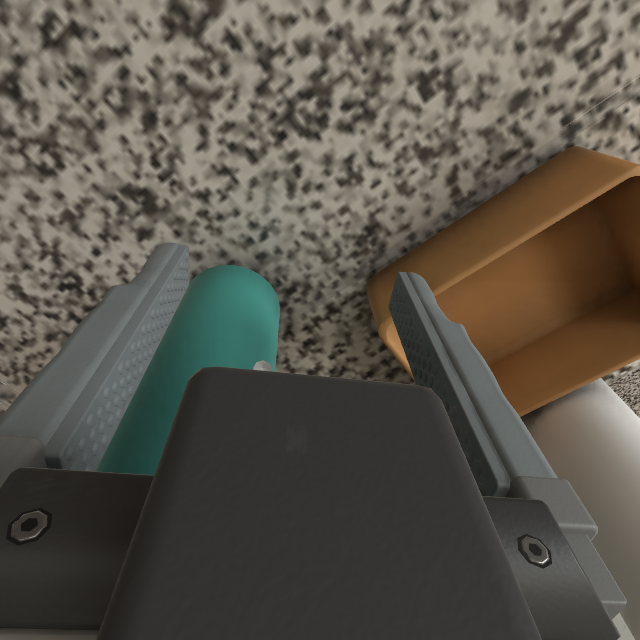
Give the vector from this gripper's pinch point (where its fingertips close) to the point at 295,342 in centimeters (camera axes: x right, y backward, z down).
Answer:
(-0.6, -11.7, 3.2)

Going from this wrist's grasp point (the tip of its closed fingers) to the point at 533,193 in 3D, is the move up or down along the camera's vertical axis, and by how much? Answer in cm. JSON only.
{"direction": "up", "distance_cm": 4.7}

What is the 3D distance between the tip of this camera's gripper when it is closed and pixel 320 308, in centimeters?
10.5

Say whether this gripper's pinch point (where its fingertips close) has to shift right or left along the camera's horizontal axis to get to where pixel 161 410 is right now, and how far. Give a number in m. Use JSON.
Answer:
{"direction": "left", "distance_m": 0.041}

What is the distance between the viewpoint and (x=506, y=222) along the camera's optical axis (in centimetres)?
20.8

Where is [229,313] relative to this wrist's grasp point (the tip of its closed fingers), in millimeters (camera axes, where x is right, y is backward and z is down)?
(-31, -23, 14)

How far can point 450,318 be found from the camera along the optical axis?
0.901 ft

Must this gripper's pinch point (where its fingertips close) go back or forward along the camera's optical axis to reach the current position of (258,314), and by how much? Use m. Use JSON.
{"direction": "forward", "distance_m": 0.036}

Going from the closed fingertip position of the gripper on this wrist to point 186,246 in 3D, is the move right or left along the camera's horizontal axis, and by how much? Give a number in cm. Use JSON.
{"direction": "left", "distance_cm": 3.9}

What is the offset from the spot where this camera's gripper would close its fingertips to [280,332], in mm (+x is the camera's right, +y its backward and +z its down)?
(-16, -112, 25)

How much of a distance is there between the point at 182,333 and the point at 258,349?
3.2 cm

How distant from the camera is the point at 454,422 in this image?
4.10 inches

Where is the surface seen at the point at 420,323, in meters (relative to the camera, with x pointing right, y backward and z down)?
(0.032, -0.135, 0.001)

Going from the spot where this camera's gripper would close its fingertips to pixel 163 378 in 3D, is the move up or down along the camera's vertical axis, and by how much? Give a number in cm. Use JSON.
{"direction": "down", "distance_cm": 3.8}

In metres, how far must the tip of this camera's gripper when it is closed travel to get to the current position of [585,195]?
0.13

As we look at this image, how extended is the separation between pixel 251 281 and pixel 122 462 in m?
0.12

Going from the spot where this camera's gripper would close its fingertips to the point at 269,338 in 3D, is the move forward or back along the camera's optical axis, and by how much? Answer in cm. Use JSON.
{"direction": "forward", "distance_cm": 3.3}

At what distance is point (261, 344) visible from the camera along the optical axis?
0.19 metres

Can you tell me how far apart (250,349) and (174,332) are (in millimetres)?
34

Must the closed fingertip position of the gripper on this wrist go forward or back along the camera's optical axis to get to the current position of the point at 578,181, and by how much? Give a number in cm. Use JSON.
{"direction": "forward", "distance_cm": 2.7}
